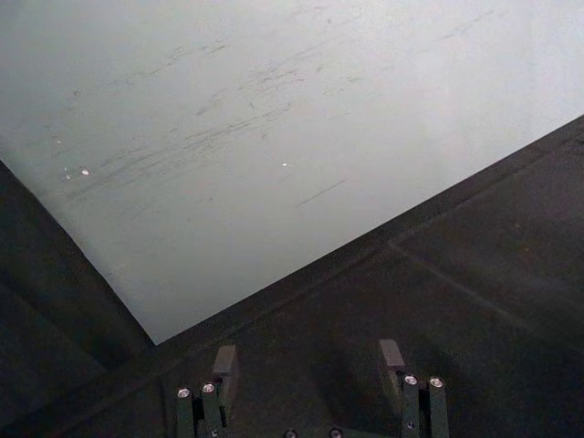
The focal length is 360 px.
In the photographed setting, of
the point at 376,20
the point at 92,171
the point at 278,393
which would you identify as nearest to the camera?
the point at 278,393

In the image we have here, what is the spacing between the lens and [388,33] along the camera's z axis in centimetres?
70.8

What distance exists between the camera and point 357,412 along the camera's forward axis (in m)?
0.261

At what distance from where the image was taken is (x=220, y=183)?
689mm

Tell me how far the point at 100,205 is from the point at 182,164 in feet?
0.525

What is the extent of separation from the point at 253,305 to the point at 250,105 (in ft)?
1.293

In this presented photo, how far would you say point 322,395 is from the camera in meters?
0.283

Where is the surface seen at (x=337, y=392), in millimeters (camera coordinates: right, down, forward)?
(34, 140, 280)

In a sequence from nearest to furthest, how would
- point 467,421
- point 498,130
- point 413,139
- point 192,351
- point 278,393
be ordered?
1. point 467,421
2. point 278,393
3. point 192,351
4. point 413,139
5. point 498,130

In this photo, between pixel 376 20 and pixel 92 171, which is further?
pixel 376 20

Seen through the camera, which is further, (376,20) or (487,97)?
(487,97)

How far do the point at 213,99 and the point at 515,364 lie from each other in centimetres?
58.0

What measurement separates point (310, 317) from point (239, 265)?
412 mm

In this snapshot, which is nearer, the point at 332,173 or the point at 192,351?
the point at 192,351

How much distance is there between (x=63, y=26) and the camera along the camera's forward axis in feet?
1.769

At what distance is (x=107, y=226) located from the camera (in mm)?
647

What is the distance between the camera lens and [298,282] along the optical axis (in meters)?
0.420

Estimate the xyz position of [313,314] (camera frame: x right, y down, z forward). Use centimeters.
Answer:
(2.0, 10.3, 36.7)

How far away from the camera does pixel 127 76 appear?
0.586m

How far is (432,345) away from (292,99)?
52.6 centimetres

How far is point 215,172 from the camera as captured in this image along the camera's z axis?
679 millimetres

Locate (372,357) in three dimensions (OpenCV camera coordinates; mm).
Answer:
(66, 119, 297)

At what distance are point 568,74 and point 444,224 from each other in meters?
0.797
